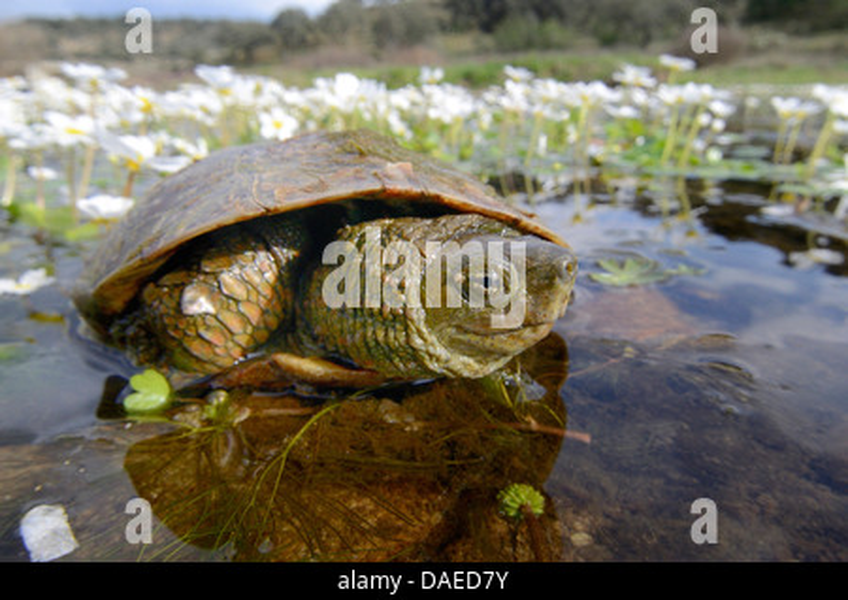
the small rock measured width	0.5 in
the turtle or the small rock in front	the small rock
